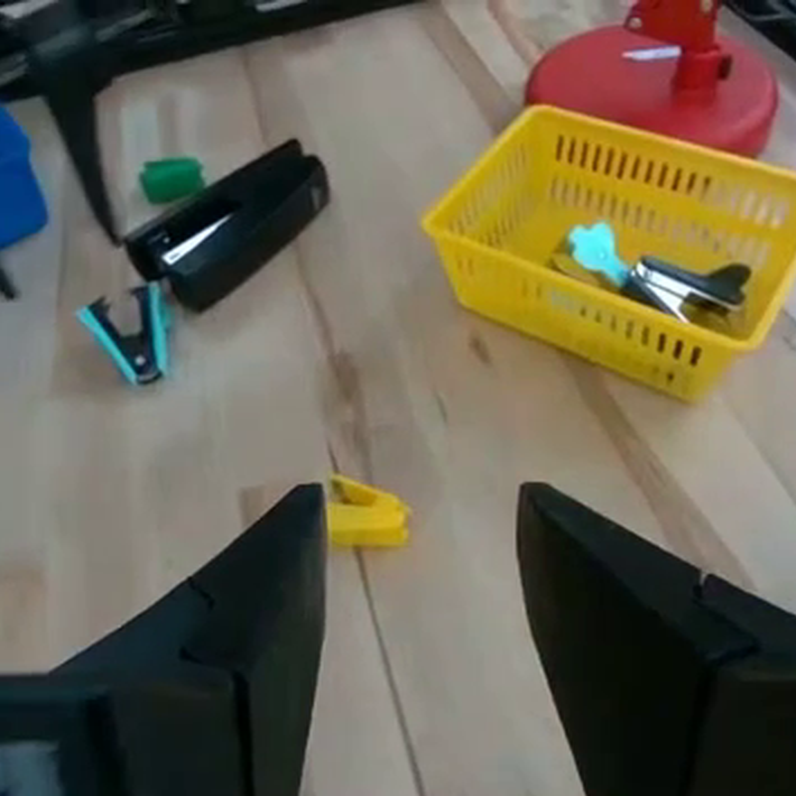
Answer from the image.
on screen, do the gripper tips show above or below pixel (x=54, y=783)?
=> In the frame, the gripper tips are above pixel (x=54, y=783).
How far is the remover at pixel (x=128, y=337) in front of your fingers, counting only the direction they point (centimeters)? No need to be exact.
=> 27 centimeters.
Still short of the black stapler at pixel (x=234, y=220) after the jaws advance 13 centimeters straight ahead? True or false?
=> True.
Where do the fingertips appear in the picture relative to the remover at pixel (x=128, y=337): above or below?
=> In the picture, the fingertips are below the remover at pixel (x=128, y=337).
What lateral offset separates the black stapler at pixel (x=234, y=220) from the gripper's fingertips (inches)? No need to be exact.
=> 3 inches left, more or less.
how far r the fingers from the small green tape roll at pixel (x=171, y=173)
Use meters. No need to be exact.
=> It's 0.40 meters.
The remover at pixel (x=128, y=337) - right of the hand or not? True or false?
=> False.
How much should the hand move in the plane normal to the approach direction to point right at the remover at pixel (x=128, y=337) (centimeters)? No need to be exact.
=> The gripper should go 13 centimeters left and 5 centimeters down.
